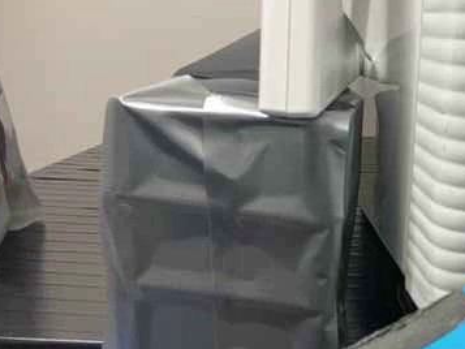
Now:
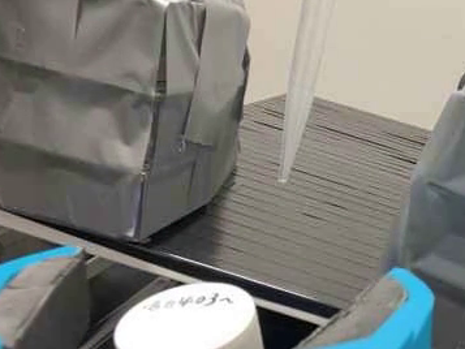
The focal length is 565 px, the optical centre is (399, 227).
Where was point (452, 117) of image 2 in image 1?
[113, 124]
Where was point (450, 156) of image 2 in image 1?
[126, 164]
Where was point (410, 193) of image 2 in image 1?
[104, 211]
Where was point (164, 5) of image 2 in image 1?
out of view
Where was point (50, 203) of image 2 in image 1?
out of view
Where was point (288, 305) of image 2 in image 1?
out of view
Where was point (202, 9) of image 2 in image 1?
out of view
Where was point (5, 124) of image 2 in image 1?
out of view
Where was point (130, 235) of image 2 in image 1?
out of view
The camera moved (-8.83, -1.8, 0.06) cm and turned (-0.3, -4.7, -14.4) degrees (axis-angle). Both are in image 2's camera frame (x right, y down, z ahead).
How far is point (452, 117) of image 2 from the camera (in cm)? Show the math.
In image 1: (113, 124)
Lens distortion: too large to triangulate
Depth: about 20.1 cm
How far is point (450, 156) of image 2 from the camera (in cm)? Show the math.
In image 1: (126, 164)
Lens distortion: small
Corrected for the turn = (126, 164) rotated by (0.3, 4.7, 14.4) degrees = (204, 105)
Parallax in x = 204 - 450 = -246 px
Pixels from centre = 204 - 399 = -195 px
Depth = (focal length * move right - pixels from centre * move ahead) / parallax = (565 * (-8.83) - (-195) * 0.06) / (-246) = (-4988.95 - (-11.7)) / (-246) = -4977.25 / (-246) = 20.2 cm
